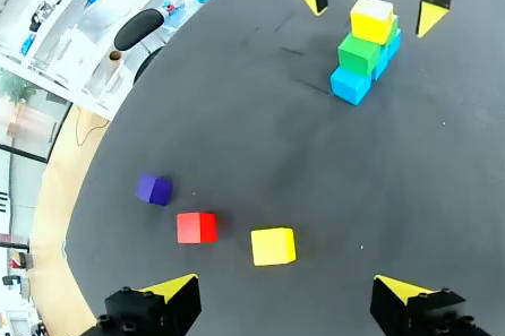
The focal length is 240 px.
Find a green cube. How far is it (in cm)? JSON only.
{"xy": [357, 53], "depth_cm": 17.4}
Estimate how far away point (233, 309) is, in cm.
22.3
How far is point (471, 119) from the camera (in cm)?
18.8
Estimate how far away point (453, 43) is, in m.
0.203
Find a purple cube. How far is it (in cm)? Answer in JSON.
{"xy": [153, 189], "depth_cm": 24.5}
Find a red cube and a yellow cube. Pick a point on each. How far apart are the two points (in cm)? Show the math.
Red cube: pixel (196, 226), depth ≈ 21.8 cm
Yellow cube: pixel (274, 243), depth ≈ 19.3 cm
Difference in the image plane ≈ 7.7 cm
Depth difference = 21.8 − 19.3 = 2.5 cm
Straight-line distance = √(difference in the image plane² + depth difference²) = √(7.7² + 2.5²) = 8.1 cm
